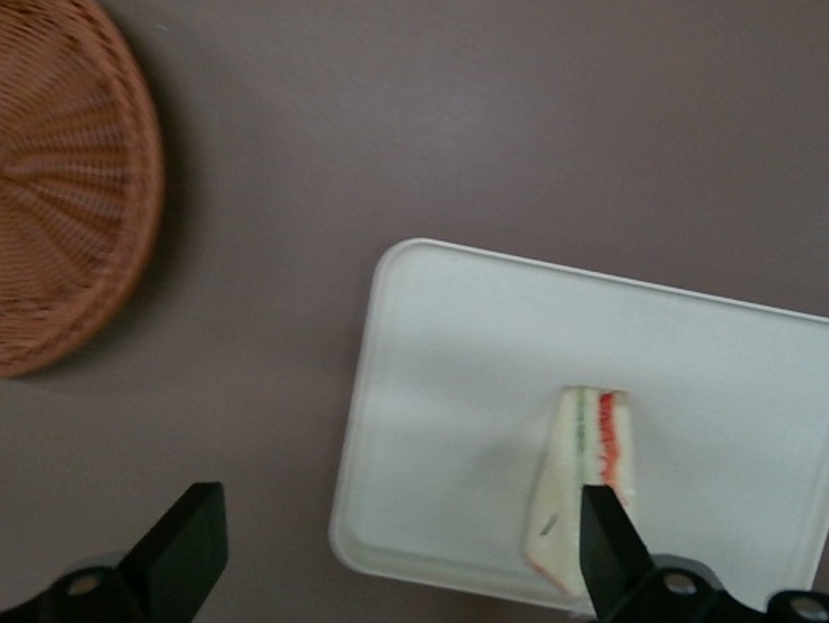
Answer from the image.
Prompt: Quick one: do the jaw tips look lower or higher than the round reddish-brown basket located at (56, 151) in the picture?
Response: Lower

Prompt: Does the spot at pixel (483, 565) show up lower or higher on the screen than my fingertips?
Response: Lower

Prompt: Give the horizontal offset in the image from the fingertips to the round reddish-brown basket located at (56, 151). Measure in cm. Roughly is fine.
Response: Left 27 cm

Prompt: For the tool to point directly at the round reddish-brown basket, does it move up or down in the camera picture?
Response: Up

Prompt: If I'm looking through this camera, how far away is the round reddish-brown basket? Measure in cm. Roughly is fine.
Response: About 43 cm

